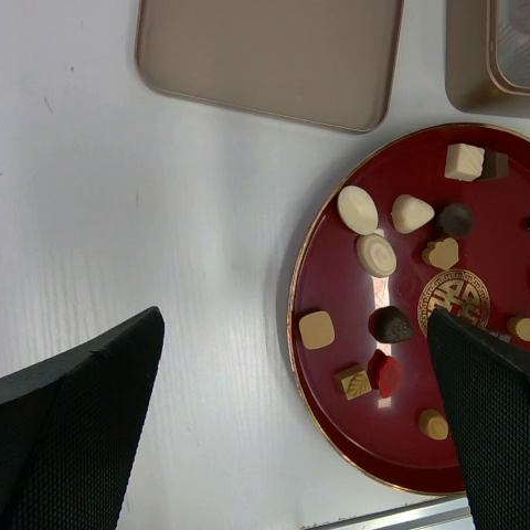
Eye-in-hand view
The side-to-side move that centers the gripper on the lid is 0.7 in to the left.
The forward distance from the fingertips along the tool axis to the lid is 9.5 in.
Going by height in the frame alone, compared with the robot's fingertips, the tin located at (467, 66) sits higher.
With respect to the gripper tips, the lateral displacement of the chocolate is 1.7 in to the right.
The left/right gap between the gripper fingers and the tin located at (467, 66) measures 5.1 in to the right.
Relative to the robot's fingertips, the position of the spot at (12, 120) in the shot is higher.
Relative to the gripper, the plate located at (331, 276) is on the right.
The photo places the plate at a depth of 13.2 in.
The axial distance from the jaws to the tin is 9.6 in.
